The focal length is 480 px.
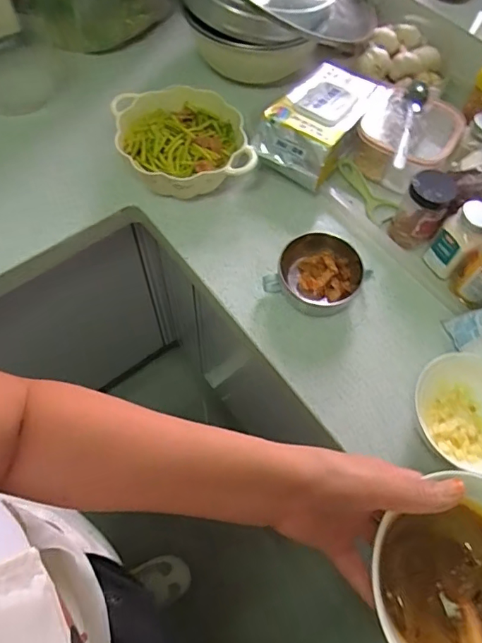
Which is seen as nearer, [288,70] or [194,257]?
[194,257]

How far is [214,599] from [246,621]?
0.290 feet

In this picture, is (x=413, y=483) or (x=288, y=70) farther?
(x=288, y=70)

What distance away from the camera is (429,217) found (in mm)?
639

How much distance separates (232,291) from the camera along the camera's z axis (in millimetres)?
665

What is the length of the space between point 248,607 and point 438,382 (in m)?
0.948

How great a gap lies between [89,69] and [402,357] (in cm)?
75.0

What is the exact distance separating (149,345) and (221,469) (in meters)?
1.003

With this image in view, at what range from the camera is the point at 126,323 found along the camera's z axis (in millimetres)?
1211

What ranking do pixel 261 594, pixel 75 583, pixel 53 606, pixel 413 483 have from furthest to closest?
pixel 261 594 → pixel 75 583 → pixel 413 483 → pixel 53 606

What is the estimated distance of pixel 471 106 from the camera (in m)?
0.678

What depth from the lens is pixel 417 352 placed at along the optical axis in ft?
2.054

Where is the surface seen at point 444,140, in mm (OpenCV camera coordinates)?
(308, -276, 695)

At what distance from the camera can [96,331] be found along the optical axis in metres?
1.195

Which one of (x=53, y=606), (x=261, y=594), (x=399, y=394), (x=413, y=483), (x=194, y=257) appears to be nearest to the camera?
(x=53, y=606)

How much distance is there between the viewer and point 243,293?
66.5 cm

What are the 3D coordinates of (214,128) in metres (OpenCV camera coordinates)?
(-0.040, -0.297, 0.700)

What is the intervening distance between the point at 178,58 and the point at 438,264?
59.5 cm

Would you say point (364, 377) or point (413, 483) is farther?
point (364, 377)

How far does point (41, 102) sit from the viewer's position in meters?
0.852

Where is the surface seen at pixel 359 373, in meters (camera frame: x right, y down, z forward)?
(0.148, 0.061, 0.612)

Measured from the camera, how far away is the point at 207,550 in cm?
130.9

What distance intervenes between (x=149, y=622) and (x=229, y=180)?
1.823 ft
